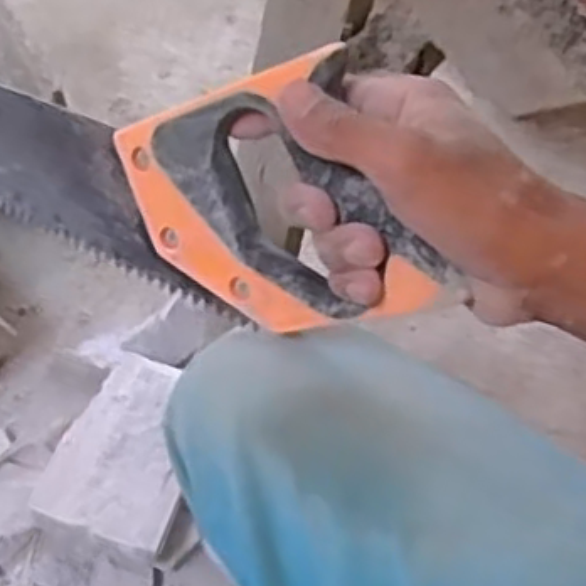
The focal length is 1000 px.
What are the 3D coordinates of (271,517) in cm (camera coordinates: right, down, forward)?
(-0.9, 9.6, 42.9)

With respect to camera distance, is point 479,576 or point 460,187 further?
point 479,576

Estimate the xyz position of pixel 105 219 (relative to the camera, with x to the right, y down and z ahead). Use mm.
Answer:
(-93, -36, 487)

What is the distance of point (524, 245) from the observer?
0.360m

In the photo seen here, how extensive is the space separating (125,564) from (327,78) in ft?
1.475

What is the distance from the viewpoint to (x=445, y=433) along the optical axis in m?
0.435

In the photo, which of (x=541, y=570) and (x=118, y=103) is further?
(x=118, y=103)

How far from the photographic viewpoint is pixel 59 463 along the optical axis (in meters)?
0.731

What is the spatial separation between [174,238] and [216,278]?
28mm

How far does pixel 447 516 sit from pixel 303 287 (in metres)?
0.111

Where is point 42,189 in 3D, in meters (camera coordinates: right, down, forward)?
(-0.128, -0.053, 0.501)

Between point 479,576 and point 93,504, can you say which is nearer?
point 479,576

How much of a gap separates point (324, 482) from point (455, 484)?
0.178ft

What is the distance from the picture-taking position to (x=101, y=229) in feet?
1.609

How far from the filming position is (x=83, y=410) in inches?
30.93

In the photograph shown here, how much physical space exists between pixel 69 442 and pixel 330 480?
0.371 m

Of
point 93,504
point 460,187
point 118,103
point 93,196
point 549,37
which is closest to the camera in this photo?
point 460,187

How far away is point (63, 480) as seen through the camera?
72.0 centimetres

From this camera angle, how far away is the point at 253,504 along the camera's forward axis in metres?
0.432

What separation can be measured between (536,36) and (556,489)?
24.7 centimetres

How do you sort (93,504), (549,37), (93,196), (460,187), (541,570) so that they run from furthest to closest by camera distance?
(93,504)
(549,37)
(93,196)
(541,570)
(460,187)

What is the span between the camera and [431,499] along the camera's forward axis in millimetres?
421

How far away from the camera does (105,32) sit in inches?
43.16
